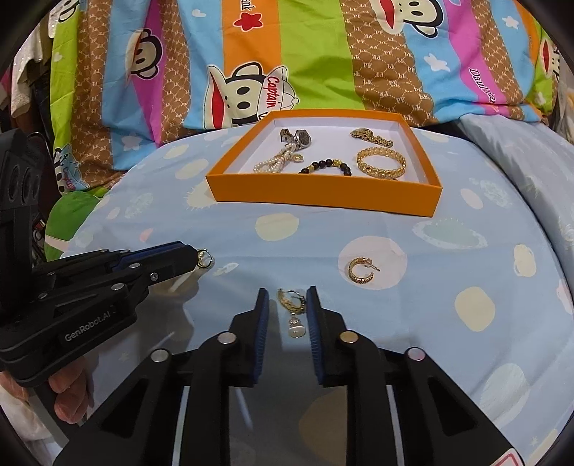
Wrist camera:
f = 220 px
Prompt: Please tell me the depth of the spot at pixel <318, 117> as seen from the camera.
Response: Around 12.1 inches

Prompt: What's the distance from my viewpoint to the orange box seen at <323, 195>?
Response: Around 6.9 inches

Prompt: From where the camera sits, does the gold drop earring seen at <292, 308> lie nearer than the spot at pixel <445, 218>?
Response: Yes

